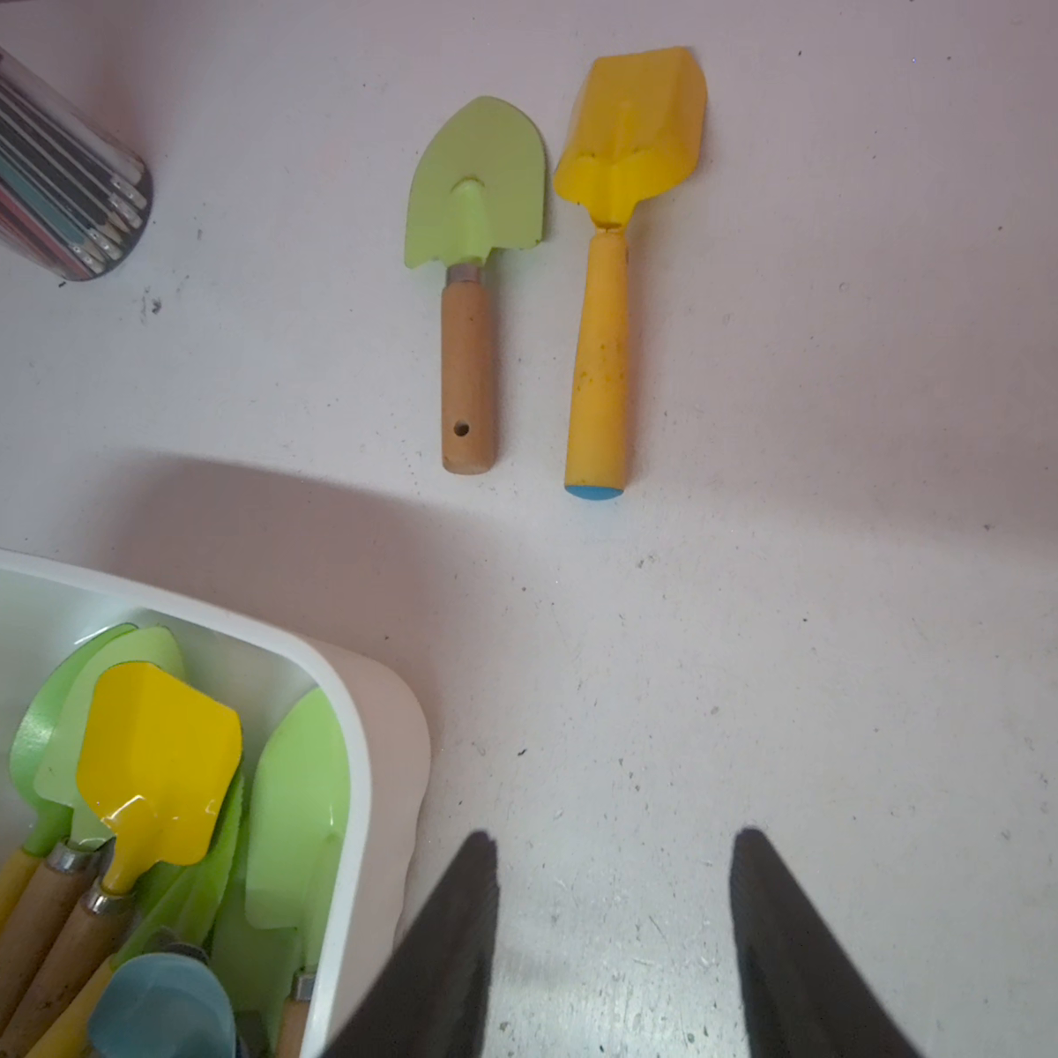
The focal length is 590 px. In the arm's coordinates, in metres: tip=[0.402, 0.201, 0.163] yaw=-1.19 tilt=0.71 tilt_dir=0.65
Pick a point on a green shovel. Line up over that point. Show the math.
Green shovel: at (474, 182)
Where the gripper would land: (695, 747)
Error right in the picture ~ -0.095 m
Error up in the picture ~ 0.238 m
Picture right, in the arm's axes = (cos(yaw), sin(yaw)) = (cos(-1.19), sin(-1.19)) = (0.372, -0.928)
Picture up, in the arm's axes = (-sin(yaw), cos(yaw)) = (0.928, 0.372)
Move = error right * picture right + error up * picture up = -0.095 * (0.372, -0.928) + 0.238 * (0.928, 0.372) = (0.186, 0.177) m
Goal = tip + move = (0.402, 0.201) + (0.186, 0.177) = (0.588, 0.378) m
Length of the move = sqrt(0.186**2 + 0.177**2) = 0.257 m
Lined up before the move (within 0.02 m)? 0.257 >= 0.02, so no
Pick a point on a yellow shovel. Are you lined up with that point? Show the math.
Yellow shovel: at (630, 137)
Where the gripper would land: (695, 747)
Error right in the picture ~ -0.017 m
Error up in the picture ~ 0.234 m
Picture right, in the arm's axes = (cos(yaw), sin(yaw)) = (cos(-1.19), sin(-1.19)) = (0.372, -0.928)
Picture up, in the arm's axes = (-sin(yaw), cos(yaw)) = (0.928, 0.372)
Move = error right * picture right + error up * picture up = -0.017 * (0.372, -0.928) + 0.234 * (0.928, 0.372) = (0.211, 0.103) m
Goal = tip + move = (0.402, 0.201) + (0.211, 0.103) = (0.613, 0.304) m
Length of the move = sqrt(0.211**2 + 0.103**2) = 0.235 m
Lined up (within 0.02 m)? 0.235 >= 0.02, so no
